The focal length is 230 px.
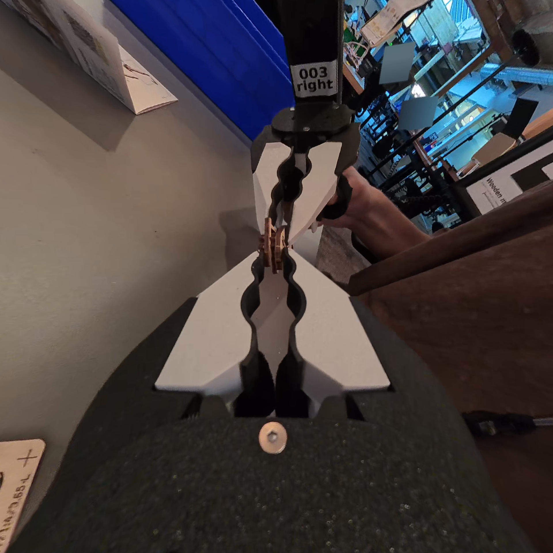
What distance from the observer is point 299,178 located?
0.218 meters

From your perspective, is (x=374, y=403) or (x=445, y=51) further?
(x=445, y=51)

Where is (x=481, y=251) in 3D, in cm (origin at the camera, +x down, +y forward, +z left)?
(-2.7, 24.6, -21.7)

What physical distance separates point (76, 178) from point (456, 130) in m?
6.148

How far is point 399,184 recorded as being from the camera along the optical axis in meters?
3.739

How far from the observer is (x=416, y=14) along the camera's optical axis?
3585mm

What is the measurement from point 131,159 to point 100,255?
0.362ft

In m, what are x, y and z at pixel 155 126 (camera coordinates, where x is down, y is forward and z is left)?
(-0.168, 0.259, 0.135)

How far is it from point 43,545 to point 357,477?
2.14 inches

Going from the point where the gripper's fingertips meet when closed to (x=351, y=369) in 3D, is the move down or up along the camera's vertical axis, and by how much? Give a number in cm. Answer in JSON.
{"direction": "down", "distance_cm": 4.2}

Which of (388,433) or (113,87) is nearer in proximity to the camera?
(388,433)

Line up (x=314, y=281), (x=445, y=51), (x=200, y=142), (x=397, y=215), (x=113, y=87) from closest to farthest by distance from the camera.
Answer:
(x=314, y=281) → (x=113, y=87) → (x=200, y=142) → (x=397, y=215) → (x=445, y=51)

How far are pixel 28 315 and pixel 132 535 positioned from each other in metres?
0.147

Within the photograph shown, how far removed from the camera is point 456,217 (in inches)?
127.39

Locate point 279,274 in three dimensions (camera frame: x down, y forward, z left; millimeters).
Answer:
(-3, 283, -4)

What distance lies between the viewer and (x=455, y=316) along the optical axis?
0.227 metres

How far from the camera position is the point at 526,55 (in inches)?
95.96

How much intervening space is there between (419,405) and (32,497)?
16.5cm

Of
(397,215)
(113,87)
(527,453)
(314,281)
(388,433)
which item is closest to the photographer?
(388,433)

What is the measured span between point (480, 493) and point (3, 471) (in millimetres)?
169

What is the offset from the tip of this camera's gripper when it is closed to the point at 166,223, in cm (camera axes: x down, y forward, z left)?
(-3.4, 5.9, 10.1)

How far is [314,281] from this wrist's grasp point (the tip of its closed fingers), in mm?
52

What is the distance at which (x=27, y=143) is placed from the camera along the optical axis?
0.548ft

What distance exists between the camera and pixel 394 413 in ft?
0.190

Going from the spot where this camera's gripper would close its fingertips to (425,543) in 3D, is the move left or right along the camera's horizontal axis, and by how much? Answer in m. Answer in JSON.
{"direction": "right", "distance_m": 0.024}

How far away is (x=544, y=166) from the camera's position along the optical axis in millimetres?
430

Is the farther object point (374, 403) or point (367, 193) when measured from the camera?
point (367, 193)
